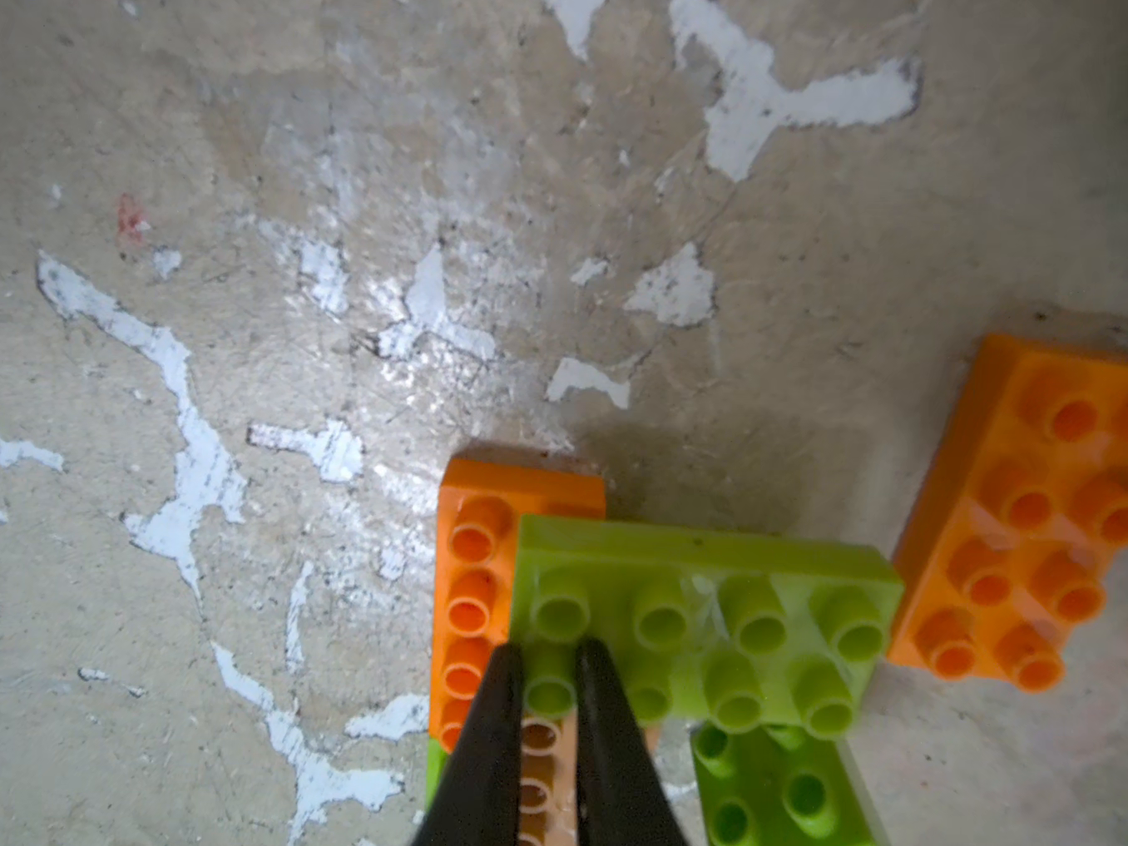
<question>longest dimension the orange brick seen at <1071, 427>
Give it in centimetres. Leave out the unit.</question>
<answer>6.4</answer>
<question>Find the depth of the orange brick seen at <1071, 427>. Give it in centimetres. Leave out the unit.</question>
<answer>9.2</answer>
